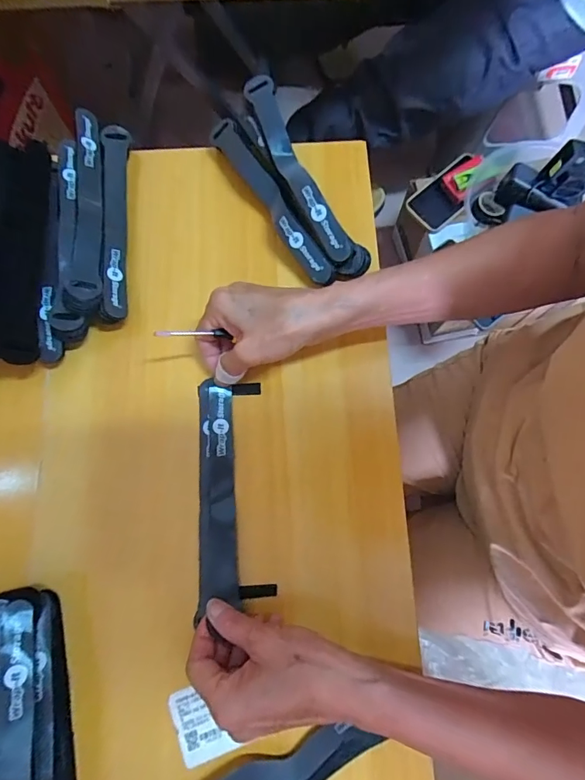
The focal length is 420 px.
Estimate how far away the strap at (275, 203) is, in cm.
38.0
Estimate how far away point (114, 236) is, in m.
0.38
